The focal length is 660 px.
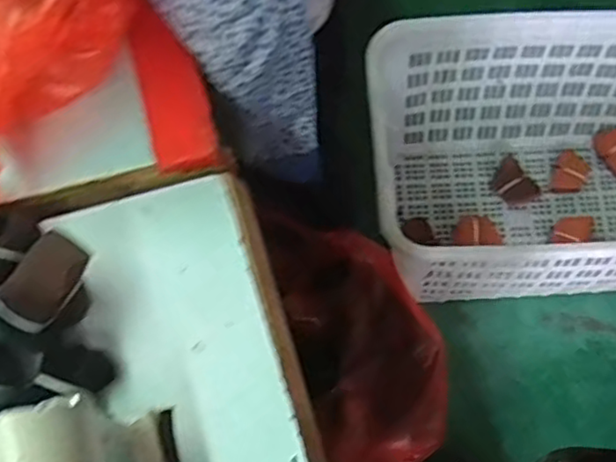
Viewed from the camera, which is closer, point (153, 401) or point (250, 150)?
point (153, 401)

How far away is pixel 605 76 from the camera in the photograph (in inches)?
53.88

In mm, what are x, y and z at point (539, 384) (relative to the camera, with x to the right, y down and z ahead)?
(478, 315, 1280)

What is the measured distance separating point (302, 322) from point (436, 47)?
58.7cm

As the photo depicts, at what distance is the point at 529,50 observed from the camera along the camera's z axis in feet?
4.367

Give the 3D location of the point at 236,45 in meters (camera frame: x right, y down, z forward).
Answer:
(-0.063, -0.169, 0.686)

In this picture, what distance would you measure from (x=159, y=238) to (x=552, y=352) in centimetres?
96.4

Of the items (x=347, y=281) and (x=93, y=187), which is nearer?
(x=93, y=187)

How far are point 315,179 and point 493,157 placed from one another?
0.725 metres

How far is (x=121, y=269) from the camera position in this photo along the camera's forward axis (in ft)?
2.079

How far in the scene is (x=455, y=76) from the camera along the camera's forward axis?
1.383m

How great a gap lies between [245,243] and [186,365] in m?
0.126

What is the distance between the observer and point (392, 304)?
49.69 inches

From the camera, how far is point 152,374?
585mm

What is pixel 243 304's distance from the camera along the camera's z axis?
607 mm

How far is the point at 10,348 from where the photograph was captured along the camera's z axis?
1.943 ft

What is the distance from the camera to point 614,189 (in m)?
1.464

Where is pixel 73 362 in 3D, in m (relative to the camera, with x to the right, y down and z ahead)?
(-0.200, 0.117, 0.584)

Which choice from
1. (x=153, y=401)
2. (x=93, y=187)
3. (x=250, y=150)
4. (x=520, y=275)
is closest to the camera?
(x=153, y=401)

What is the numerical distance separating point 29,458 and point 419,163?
1.220m

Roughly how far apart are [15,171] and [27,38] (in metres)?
0.133

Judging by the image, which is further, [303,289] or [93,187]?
[303,289]

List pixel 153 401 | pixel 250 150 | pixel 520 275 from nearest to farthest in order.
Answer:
pixel 153 401
pixel 250 150
pixel 520 275
